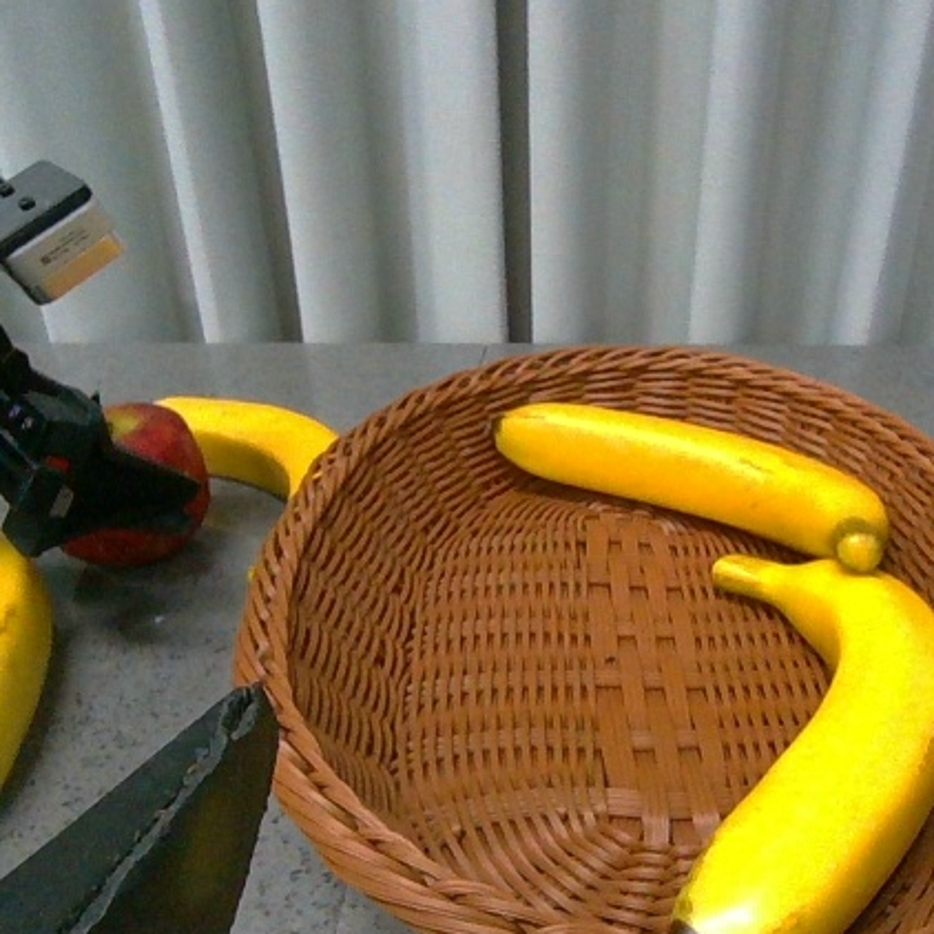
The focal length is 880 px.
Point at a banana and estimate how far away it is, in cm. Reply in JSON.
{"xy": [724, 476], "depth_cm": 36.8}
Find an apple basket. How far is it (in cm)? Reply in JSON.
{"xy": [527, 704], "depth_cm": 30.3}
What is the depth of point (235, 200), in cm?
61.7
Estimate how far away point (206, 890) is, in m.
0.08
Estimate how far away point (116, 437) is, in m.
0.36
